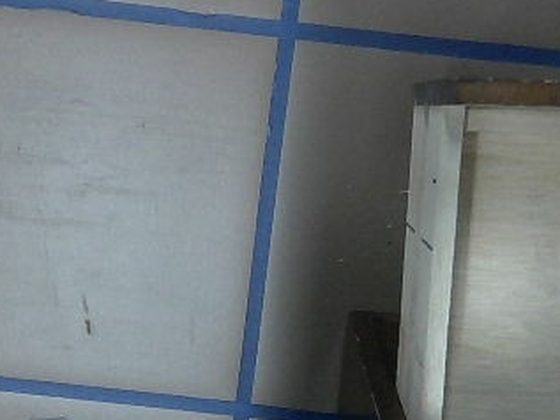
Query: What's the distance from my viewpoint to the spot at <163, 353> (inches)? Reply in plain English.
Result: About 20.2 inches.
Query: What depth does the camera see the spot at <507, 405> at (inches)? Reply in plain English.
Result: Its depth is about 13.8 inches.
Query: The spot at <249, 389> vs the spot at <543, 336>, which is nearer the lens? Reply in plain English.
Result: The nearer one is the spot at <543, 336>.
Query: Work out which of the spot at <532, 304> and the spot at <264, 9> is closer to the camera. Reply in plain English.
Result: Pretty sure it's the spot at <532, 304>.
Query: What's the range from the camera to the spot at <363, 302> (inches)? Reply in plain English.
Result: About 20.0 inches.
